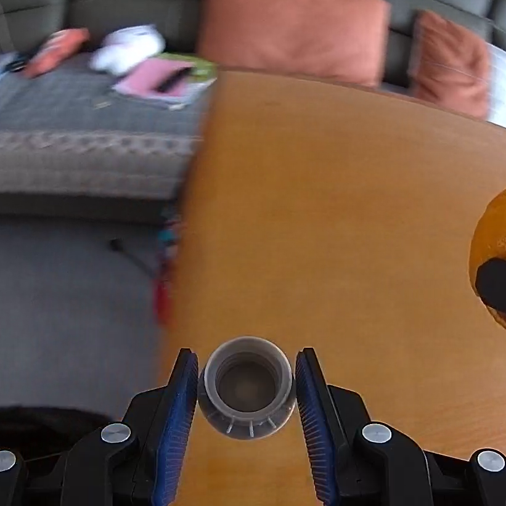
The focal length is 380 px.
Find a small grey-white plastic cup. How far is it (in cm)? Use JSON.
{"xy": [248, 378], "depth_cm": 11.9}
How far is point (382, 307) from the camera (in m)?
0.253
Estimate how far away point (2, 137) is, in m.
0.718
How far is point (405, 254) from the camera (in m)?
0.285
